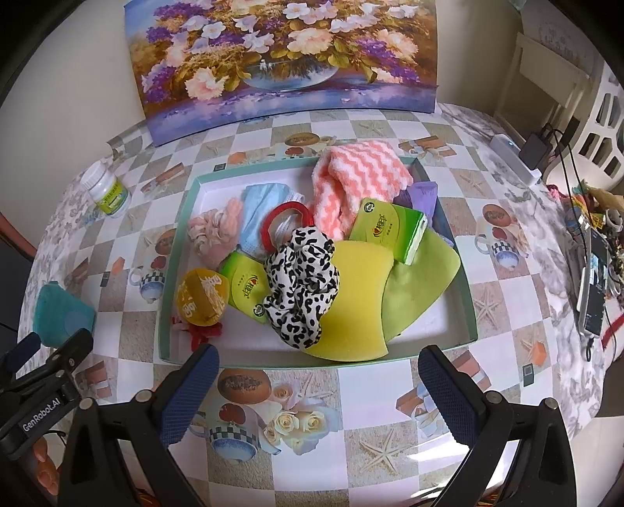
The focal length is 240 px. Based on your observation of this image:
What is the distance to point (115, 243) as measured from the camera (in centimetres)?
28.2

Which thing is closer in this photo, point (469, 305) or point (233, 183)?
point (469, 305)

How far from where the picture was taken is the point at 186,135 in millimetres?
381

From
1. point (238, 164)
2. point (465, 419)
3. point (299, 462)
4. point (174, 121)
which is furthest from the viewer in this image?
point (174, 121)

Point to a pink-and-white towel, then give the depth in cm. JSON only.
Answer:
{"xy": [359, 179], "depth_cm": 21.3}

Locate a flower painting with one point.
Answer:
[285, 59]

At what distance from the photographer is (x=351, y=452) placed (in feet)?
0.55

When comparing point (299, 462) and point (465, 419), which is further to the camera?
point (299, 462)

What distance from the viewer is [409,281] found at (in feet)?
0.69

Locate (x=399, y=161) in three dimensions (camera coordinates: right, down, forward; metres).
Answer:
(0.095, -0.129, 0.241)

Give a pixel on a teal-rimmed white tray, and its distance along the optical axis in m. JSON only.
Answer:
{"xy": [178, 250], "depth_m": 0.235}

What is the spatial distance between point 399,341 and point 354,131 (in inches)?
12.60

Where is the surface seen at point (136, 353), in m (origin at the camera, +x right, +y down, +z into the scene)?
(-0.211, 0.093, 0.211)

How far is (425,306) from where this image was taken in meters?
0.20

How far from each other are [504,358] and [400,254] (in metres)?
0.17

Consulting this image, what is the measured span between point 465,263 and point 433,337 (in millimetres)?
97

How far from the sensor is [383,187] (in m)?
0.23

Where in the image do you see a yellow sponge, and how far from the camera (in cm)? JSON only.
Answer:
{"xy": [351, 296], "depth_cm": 18.3}

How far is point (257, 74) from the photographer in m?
0.31

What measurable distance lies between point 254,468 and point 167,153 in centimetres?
52.7

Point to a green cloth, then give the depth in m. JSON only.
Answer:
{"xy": [421, 273], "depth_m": 0.206}

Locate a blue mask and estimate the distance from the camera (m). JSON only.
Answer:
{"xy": [261, 211], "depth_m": 0.243}

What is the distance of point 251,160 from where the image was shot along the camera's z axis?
1.046 ft
